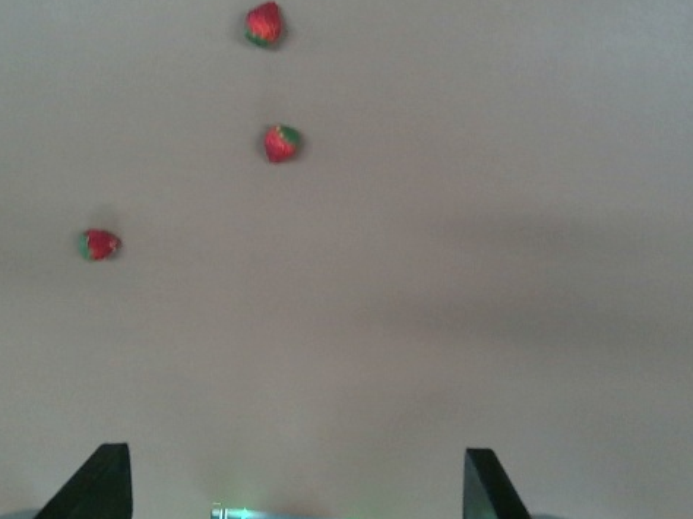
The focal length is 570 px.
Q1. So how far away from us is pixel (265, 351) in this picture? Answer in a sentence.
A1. I'd estimate 0.621 m.

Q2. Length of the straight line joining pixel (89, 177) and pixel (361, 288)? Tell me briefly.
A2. About 0.294 m apart.

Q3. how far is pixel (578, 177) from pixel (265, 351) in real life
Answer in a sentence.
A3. I get 0.371 m.

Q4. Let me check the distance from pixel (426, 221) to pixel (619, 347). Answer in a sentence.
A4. That's roughly 0.265 m.

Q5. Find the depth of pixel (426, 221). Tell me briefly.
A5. 0.572 m or so.

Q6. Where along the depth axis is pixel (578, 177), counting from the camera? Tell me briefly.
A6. 0.559 m.

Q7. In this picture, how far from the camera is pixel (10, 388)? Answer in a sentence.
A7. Its depth is about 0.631 m.

